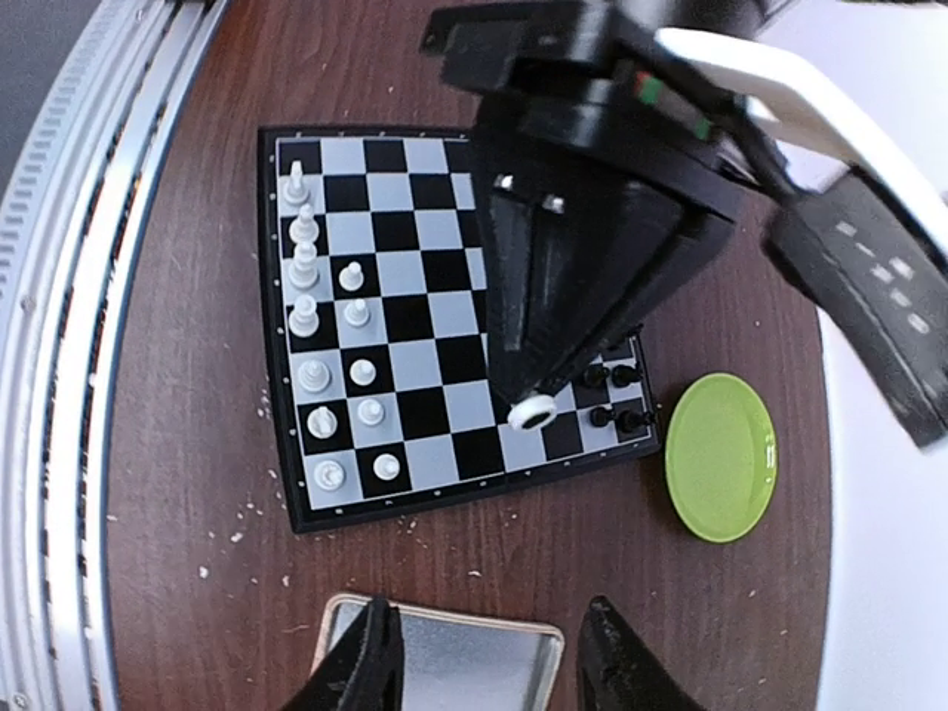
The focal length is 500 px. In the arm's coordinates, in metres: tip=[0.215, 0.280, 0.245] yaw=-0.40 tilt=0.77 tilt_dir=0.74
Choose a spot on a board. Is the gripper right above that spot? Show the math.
Board: pixel (390, 196)
Where the gripper would land: (351, 531)
Error right in the picture ≈ 0.013 m
Error up in the picture ≈ 0.227 m
Picture right, in the arm's axes = (cos(yaw), sin(yaw)) = (cos(-0.40), sin(-0.40)) = (0.921, -0.389)
Picture up, in the arm's axes = (-sin(yaw), cos(yaw)) = (0.389, 0.921)
Move = error right × picture right + error up × picture up = 0.013 × (0.921, -0.389) + 0.227 × (0.389, 0.921) = (0.100, 0.204) m
Target = tip + move = (0.215, 0.280) + (0.100, 0.204) = (0.315, 0.484) m
Distance to move = √(0.100² + 0.204²) = 0.227 m
Lined up (within 0.02 m)? 0.227 ≥ 0.02, so no
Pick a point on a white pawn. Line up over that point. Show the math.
White pawn: pixel (294, 188)
Where the gripper would land: (351, 531)
Error right in the picture ≈ -0.055 m
Error up in the picture ≈ 0.213 m
Picture right, in the arm's axes = (cos(yaw), sin(yaw)) = (cos(-0.40), sin(-0.40)) = (0.921, -0.389)
Picture up, in the arm's axes = (-sin(yaw), cos(yaw)) = (0.389, 0.921)
Move = error right × picture right + error up × picture up = -0.055 × (0.921, -0.389) + 0.213 × (0.389, 0.921) = (0.032, 0.218) m
Target = tip + move = (0.215, 0.280) + (0.032, 0.218) = (0.247, 0.498) m
Distance to move = √(0.032² + 0.218²) = 0.220 m
Lined up already (within 0.02 m)? 0.220 ≥ 0.02, so no
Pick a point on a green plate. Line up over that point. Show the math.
Green plate: pixel (722, 440)
Where the gripper would land: (351, 531)
Error right in the picture ≈ 0.321 m
Error up in the picture ≈ 0.061 m
Picture right, in the arm's axes = (cos(yaw), sin(yaw)) = (cos(-0.40), sin(-0.40)) = (0.921, -0.389)
Picture up, in the arm's axes = (-sin(yaw), cos(yaw)) = (0.389, 0.921)
Move = error right × picture right + error up × picture up = 0.321 × (0.921, -0.389) + 0.061 × (0.389, 0.921) = (0.319, -0.069) m
Target = tip + move = (0.215, 0.280) + (0.319, -0.069) = (0.534, 0.211) m
Distance to move = √(0.319² + (-0.069)²) = 0.326 m
Lined up already (within 0.02 m)? 0.326 ≥ 0.02, so no
